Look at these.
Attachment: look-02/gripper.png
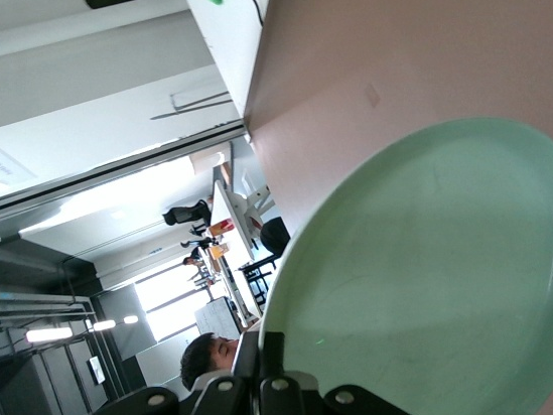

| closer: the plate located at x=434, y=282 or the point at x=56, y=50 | The plate located at x=434, y=282 |
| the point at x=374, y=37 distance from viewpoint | 46.1 cm |
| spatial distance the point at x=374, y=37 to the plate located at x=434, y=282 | 36.8 cm |
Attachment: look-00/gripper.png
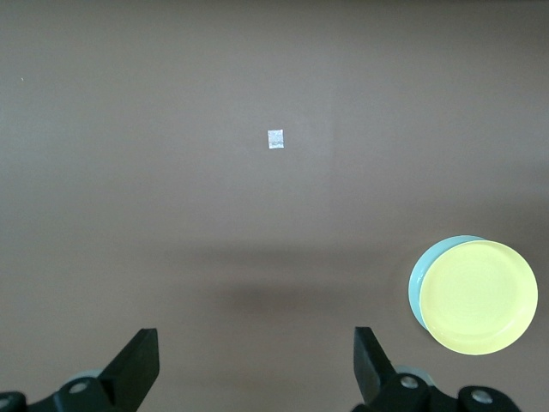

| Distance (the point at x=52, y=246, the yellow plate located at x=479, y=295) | 71.5 cm |
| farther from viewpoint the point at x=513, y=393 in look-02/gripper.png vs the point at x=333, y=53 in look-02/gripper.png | The point at x=333, y=53 in look-02/gripper.png |
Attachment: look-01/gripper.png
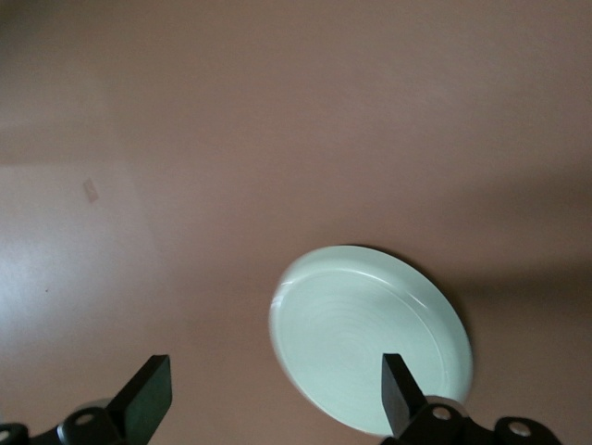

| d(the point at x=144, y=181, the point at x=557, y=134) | 39.6 cm |
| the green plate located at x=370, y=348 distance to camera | 29.9 cm |
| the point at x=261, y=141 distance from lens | 32.8 cm |
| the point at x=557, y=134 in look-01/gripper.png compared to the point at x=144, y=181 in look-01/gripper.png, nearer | The point at x=557, y=134 in look-01/gripper.png |
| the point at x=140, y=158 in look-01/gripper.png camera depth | 41.5 cm |
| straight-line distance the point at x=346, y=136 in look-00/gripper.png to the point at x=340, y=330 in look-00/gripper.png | 32.4 cm |
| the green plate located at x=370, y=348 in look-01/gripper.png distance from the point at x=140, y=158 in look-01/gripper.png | 32.4 cm |
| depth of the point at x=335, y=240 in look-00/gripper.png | 55.0 cm |
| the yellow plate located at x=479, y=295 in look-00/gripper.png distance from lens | 53.5 cm |
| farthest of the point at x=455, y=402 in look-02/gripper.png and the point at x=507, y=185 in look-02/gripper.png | The point at x=455, y=402 in look-02/gripper.png |
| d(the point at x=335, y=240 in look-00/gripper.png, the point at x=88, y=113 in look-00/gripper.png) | 45.7 cm |
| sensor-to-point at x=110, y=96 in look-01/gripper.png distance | 41.6 cm |
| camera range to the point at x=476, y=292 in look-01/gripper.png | 26.4 cm |
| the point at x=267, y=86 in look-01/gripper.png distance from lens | 31.3 cm |
